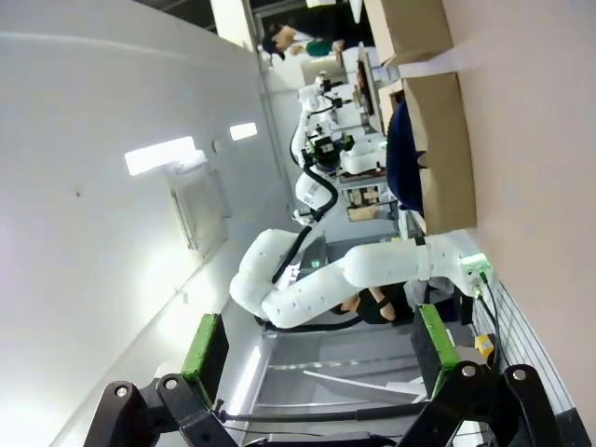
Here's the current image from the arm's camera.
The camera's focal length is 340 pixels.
what depth is point (353,358) at
1: 4.20 m
2: 7.23 m
1
How far away from the viewer does point (206,421) sit?
1: 0.08 m
2: 0.12 m
1
closer to camera: point (171,310) or point (316,136)?
1: point (171,310)
2: point (316,136)
2
